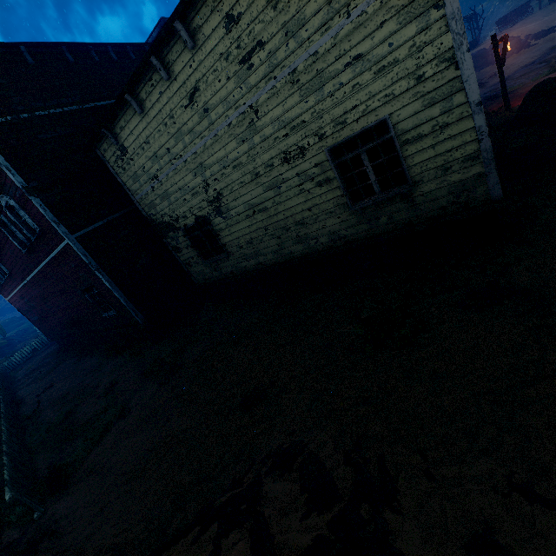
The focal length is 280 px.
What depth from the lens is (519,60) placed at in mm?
24594

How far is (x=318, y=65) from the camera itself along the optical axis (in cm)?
533

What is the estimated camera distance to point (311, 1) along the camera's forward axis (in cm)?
484

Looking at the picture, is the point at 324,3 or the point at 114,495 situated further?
the point at 114,495

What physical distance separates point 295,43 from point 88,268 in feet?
32.5

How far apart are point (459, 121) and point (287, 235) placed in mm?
4534

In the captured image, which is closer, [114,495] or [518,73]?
[114,495]

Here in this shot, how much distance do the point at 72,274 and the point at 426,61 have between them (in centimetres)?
1336

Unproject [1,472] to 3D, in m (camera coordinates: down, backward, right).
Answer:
(6.17, -8.84, -8.79)

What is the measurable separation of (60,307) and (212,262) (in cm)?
1067

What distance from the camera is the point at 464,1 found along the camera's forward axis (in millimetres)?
56812

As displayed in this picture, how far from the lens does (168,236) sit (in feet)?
34.7

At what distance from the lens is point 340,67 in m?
5.18

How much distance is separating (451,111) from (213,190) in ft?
19.8

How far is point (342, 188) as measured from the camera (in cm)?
645

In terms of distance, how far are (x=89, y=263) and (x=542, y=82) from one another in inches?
605

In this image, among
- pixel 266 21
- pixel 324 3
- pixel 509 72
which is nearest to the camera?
pixel 324 3

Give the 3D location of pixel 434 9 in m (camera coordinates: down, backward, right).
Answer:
(-4.10, -4.26, 2.40)

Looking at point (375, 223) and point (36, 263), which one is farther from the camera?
point (36, 263)

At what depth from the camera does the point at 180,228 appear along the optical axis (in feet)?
32.7

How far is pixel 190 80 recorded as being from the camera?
6.63m

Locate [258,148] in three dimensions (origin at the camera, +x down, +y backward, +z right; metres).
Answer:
(-3.19, -6.88, -0.48)

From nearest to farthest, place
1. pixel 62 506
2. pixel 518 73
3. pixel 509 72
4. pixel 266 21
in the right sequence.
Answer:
pixel 266 21 < pixel 62 506 < pixel 518 73 < pixel 509 72
